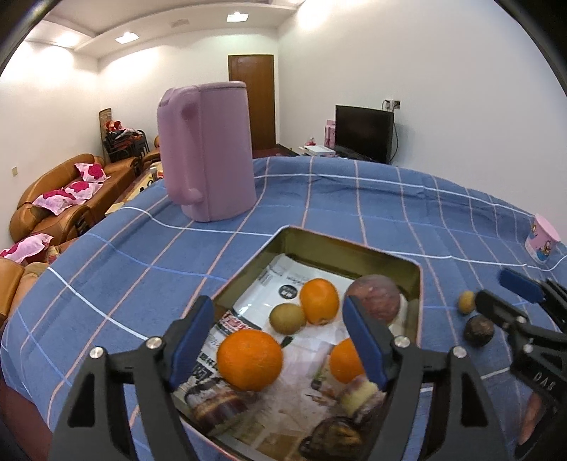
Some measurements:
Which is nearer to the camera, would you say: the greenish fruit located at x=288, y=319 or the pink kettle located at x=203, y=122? greenish fruit
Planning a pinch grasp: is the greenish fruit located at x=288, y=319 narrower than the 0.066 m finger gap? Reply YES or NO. YES.
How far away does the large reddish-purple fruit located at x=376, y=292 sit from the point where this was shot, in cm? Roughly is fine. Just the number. 15
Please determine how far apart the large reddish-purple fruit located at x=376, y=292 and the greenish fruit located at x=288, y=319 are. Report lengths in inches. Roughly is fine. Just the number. 3
